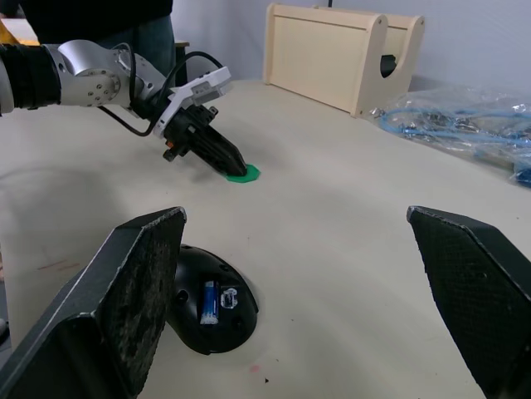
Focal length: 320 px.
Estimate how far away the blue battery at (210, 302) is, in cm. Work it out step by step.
Physical span ≈ 3.1 cm
Edge pixels: (208, 324), (213, 281)
Apparent span = sqrt((213 - 208)^2 + (324 - 281)^2) = 43 px
Depth = focal length * physical span / apparent span = 320 * 3.1 / 43 = 23.1 cm
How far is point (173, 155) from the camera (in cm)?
39.4
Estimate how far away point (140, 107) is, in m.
0.390
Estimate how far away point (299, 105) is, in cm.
70.3
